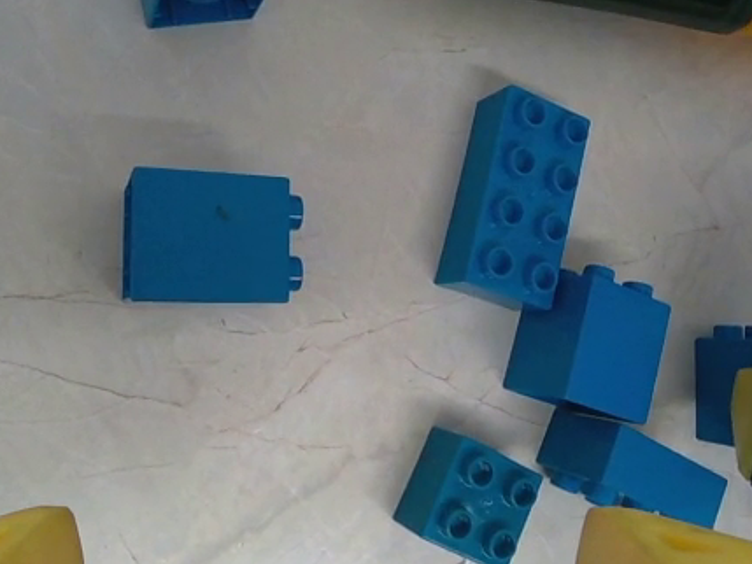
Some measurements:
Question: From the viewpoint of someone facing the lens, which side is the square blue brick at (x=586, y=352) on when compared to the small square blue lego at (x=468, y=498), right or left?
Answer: left

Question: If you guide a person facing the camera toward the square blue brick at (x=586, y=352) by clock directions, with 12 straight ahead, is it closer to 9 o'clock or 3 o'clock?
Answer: 9 o'clock

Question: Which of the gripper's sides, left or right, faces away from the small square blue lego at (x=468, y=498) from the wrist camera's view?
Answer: left

